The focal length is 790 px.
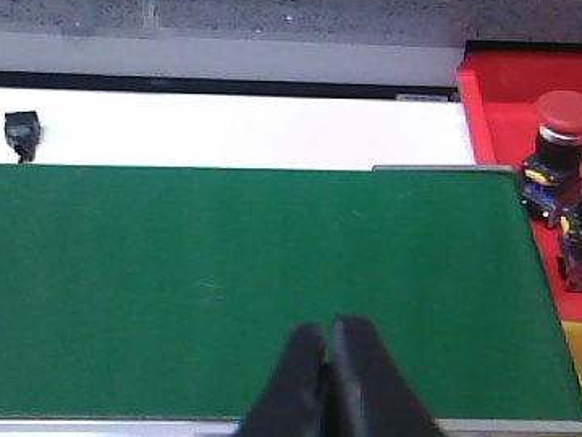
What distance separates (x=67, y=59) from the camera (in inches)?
23.20

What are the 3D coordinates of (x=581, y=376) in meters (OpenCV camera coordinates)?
(0.143, 0.077, 0.394)

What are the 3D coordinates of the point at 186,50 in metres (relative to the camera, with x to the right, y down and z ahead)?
(-0.076, -0.122, 0.578)

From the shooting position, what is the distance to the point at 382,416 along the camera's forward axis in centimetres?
8.6

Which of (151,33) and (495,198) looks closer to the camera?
(495,198)

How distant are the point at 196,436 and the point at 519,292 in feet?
0.495

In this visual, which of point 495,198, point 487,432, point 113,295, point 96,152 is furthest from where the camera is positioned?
point 96,152

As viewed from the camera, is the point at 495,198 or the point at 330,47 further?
the point at 330,47

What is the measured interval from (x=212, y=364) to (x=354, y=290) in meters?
0.071

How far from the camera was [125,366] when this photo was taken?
1.061 ft

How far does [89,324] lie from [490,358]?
165 mm

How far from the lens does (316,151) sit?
1.778 ft

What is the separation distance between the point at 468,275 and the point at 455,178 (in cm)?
6.8

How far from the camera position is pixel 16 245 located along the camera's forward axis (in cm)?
37.4

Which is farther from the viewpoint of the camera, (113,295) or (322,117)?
(322,117)

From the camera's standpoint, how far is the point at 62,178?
40.8cm

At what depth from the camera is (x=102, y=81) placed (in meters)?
0.601

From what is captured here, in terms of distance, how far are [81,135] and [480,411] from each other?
0.356m

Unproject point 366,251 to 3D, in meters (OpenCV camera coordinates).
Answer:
(0.035, 0.015, 0.371)

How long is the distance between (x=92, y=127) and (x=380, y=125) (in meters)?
0.203

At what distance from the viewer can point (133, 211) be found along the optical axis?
1.282ft

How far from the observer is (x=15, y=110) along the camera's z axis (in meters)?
0.578

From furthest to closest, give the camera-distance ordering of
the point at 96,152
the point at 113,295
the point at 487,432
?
1. the point at 96,152
2. the point at 113,295
3. the point at 487,432
